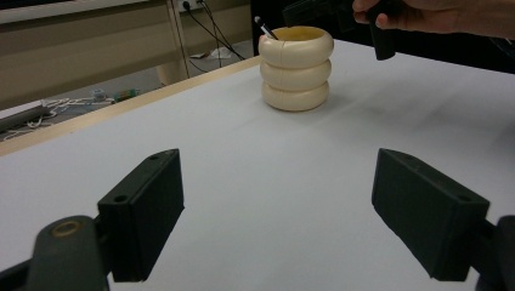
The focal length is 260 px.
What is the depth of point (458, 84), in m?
0.438
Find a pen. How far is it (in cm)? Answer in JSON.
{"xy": [271, 35], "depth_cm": 35.9}
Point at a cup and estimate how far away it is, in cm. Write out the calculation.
Position in the image: (295, 63)
Edges: (260, 69), (330, 69)
Apparent span = 330 - 260 = 70 px
Physical span ≈ 9.8 cm
Depth = focal length · physical span / apparent span = 260 · 9.8 / 70 = 36.4 cm
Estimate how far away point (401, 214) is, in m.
0.087
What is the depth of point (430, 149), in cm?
30.3
